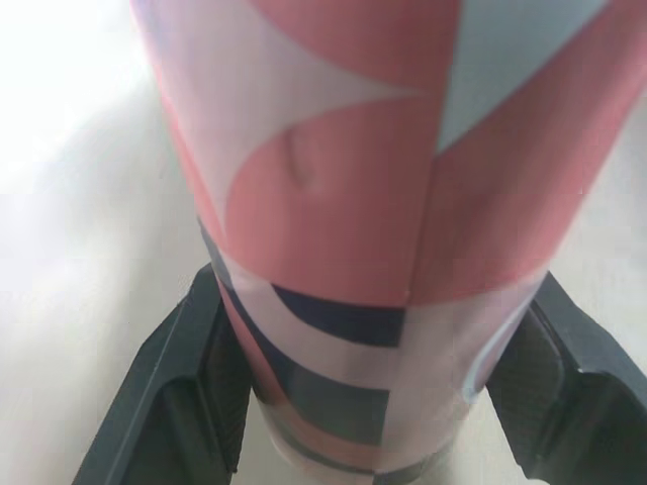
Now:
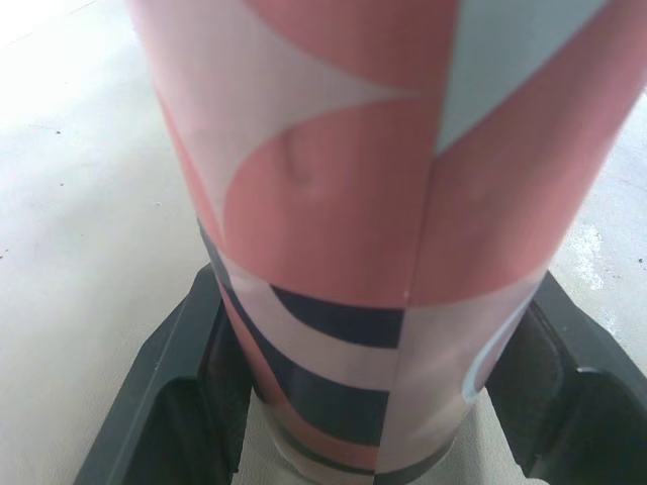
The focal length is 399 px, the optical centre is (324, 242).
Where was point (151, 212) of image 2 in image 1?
hidden
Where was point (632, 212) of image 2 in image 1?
out of view
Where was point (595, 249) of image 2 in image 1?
out of view
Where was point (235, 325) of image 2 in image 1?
on the gripper
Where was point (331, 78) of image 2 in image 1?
moved
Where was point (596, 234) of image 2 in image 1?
out of view
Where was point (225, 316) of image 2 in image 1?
on the gripper
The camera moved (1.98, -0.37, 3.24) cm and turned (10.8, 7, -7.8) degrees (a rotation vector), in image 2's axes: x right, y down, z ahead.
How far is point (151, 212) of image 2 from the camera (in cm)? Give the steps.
Match in image 1: hidden, so can't triangulate
Depth by eye ≈ 13.2 cm
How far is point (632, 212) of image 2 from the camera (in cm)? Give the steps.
Match in image 1: out of view, so can't triangulate
Depth by eye ≈ 13.5 cm
